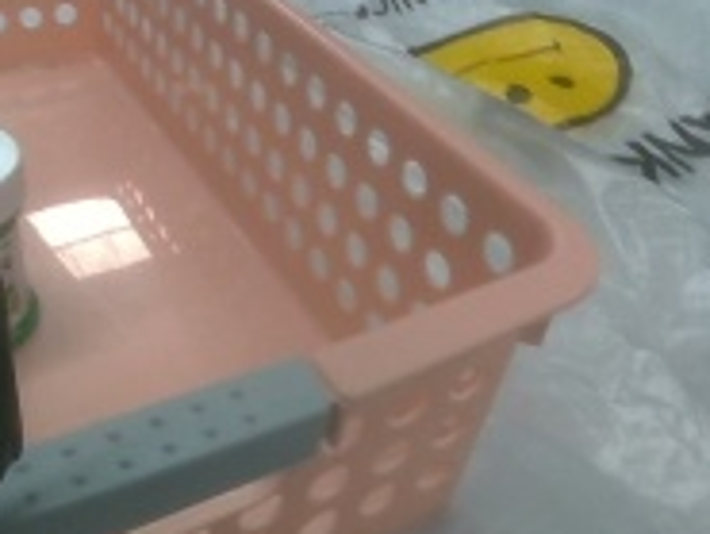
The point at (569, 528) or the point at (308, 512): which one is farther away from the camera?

Of the point at (569, 528) and the point at (308, 512), the more remote from the camera is the point at (569, 528).

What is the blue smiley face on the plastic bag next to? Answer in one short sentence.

The smiley face is actually yellow, and it is next to some black lettering.

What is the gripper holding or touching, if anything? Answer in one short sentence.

I can't tell, because no gripper is clearly visible, only a dark shape at the left edge.

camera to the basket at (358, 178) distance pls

The camera sees the basket at (358, 178) at a depth of 21.5 cm.

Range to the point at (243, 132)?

The range from the camera to the point at (243, 132) is 26.3 cm.

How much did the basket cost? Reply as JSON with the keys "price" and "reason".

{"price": null, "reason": "The photo doesn't show what the basket cost."}

